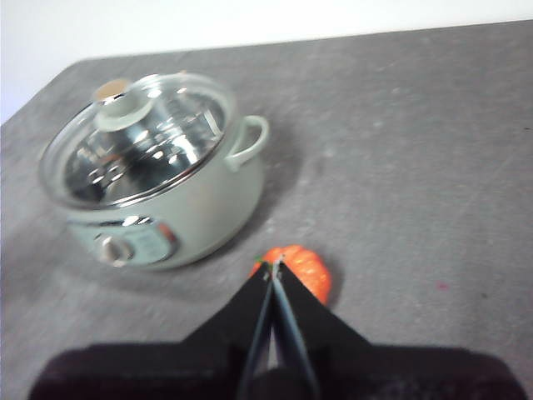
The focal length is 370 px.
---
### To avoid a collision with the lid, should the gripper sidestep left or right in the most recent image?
right

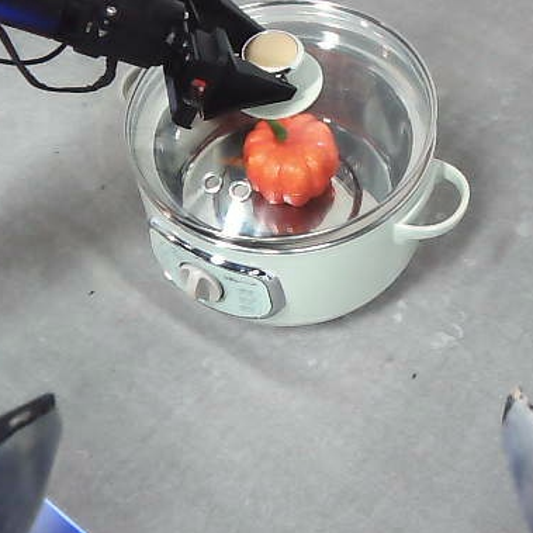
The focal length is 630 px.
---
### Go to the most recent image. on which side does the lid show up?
right

